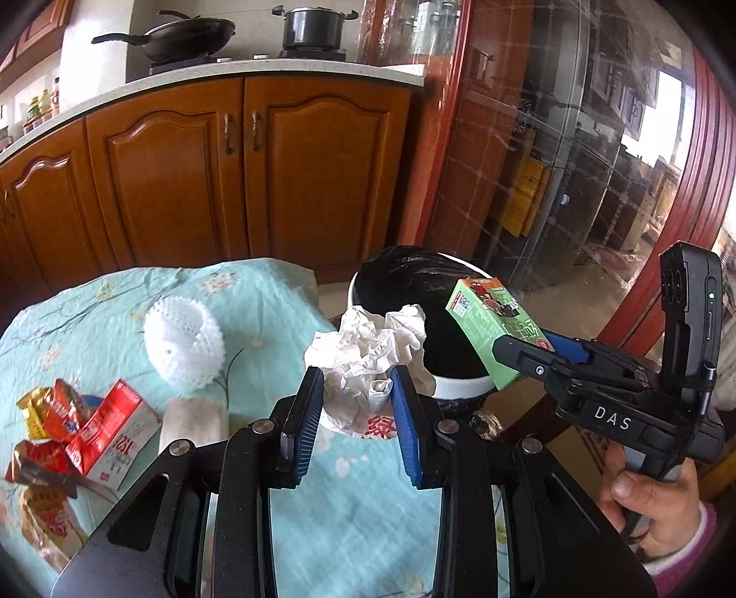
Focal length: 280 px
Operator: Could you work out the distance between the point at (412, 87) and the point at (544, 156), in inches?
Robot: ~24.4 inches.
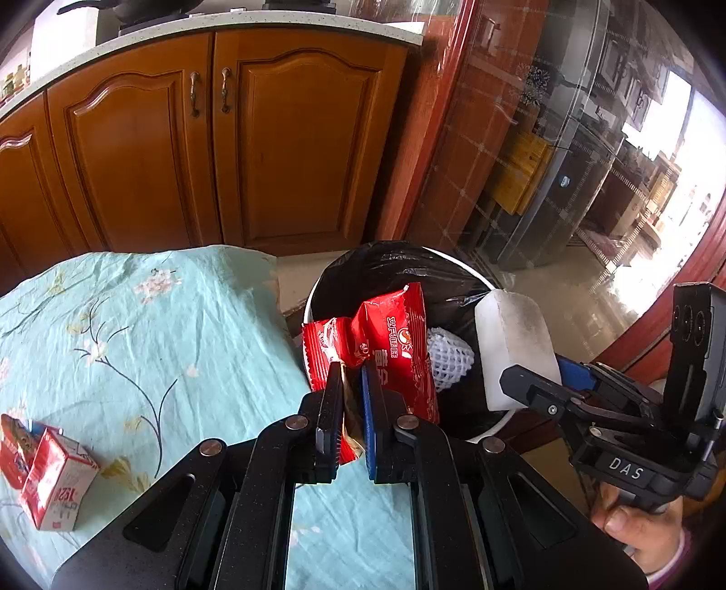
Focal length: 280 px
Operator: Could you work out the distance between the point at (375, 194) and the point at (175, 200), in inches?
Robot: ~24.3 inches.
